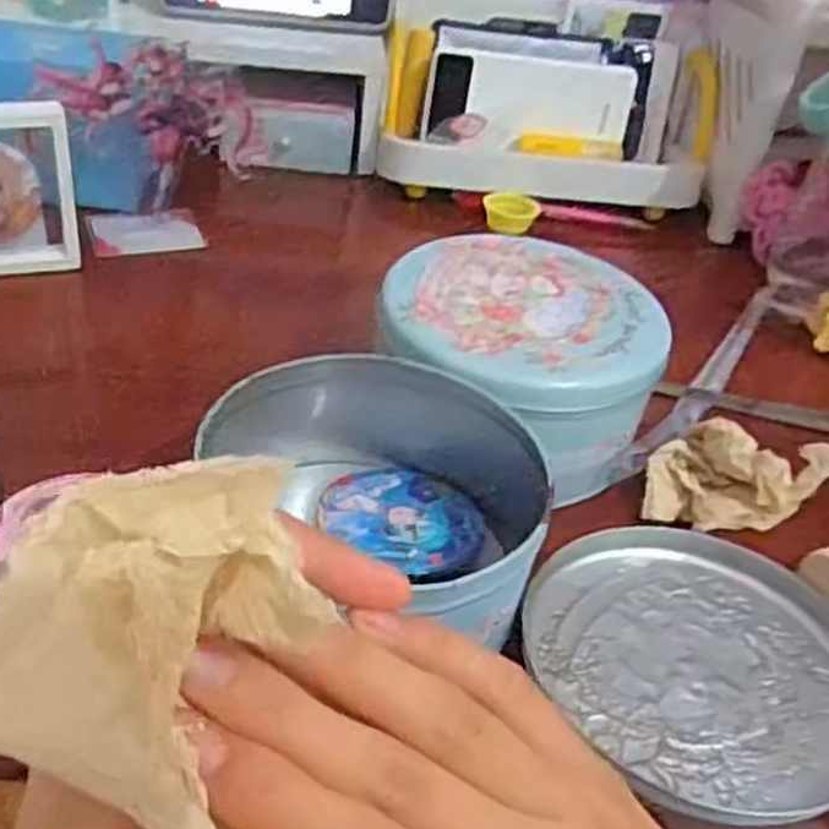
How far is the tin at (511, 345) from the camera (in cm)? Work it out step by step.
Edges: (391, 265), (615, 478)
Actual size ≈ 14.5 cm
Size in the image = √((615 − 391)² + (478 − 265)²) = 309 px
Focal length ≈ 930 px
Distance = focal length × actual size / size in the image = 930 × 14.5 / 309 = 43.6 cm
